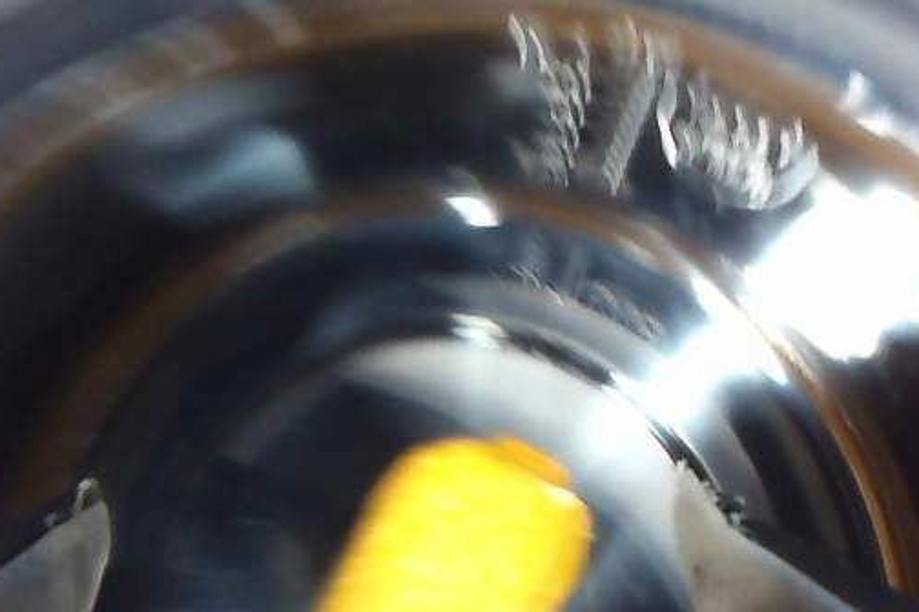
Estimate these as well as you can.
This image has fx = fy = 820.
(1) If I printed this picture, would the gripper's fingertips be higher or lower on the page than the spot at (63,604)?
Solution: Higher.
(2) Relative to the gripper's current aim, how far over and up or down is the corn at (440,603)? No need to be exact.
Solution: 0 in right and 1 in down.
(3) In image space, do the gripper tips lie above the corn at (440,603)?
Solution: Yes.
